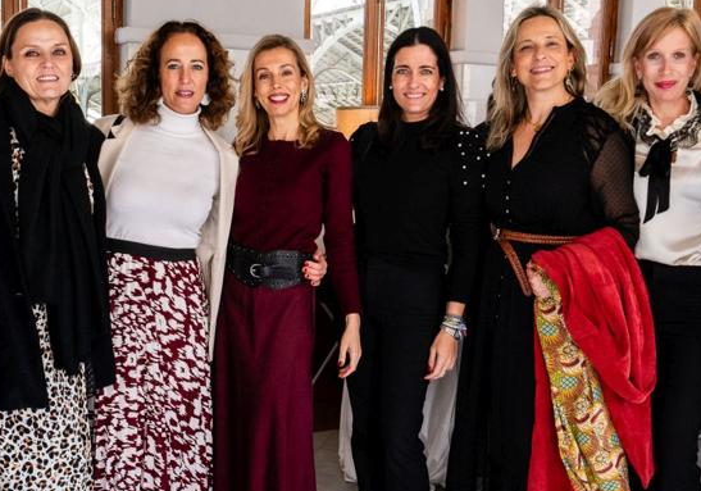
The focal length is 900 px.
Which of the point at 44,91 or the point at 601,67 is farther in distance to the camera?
the point at 601,67

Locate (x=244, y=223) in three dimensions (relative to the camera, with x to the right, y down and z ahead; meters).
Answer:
(-0.31, -0.06, 2.60)

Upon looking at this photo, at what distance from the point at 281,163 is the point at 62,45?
68cm

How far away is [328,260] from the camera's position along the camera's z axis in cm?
264

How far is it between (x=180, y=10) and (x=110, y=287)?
2713mm

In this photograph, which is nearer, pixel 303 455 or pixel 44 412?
pixel 44 412

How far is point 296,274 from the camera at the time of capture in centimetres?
260

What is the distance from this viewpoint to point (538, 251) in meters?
2.39

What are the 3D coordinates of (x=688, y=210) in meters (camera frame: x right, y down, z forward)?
(0.89, -0.09, 2.46)

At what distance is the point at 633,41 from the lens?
2526 mm

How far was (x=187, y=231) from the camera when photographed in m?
2.57

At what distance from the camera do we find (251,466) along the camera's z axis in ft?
8.54

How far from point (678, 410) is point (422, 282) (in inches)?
30.0

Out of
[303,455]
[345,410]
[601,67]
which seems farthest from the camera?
[601,67]

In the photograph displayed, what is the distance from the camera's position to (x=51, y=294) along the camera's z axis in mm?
2219

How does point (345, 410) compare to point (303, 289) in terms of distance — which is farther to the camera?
point (345, 410)

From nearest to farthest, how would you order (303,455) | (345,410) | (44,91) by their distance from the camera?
(44,91) < (303,455) < (345,410)

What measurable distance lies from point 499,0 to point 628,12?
1.25m

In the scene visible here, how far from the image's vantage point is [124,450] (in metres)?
2.52

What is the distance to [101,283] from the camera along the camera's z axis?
7.71 feet

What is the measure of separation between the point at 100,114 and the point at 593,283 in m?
3.40

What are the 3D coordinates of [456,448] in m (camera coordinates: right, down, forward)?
(0.31, 0.59, 2.66)

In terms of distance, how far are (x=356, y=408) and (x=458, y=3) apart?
383 centimetres
